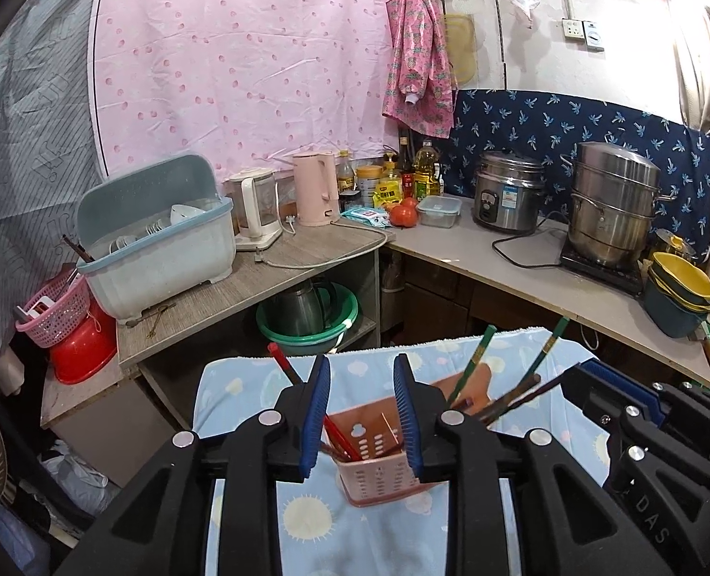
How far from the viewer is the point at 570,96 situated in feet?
2.213

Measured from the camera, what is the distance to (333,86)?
942mm

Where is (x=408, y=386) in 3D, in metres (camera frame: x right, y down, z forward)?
(0.019, 0.035, 0.099)

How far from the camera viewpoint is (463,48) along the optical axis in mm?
940

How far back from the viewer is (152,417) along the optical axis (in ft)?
1.857

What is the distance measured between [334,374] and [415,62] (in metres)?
1.150

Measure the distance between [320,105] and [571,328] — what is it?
109.0 centimetres

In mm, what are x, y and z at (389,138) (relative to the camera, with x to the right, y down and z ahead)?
(150, -669, 1187)

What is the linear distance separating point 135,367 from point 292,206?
2.459 ft

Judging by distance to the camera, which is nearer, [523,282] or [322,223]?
[523,282]

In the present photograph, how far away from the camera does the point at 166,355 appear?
0.774 metres

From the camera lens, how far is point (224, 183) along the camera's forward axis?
31.33 inches

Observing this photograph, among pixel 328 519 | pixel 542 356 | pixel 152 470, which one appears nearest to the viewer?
pixel 152 470

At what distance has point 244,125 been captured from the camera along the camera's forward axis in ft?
2.559

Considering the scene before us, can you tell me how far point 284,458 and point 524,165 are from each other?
99.6 cm

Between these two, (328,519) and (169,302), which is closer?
(328,519)

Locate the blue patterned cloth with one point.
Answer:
(375, 539)

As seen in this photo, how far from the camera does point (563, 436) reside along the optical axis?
0.314m

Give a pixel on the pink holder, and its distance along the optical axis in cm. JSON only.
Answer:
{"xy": [384, 463], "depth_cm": 22.5}
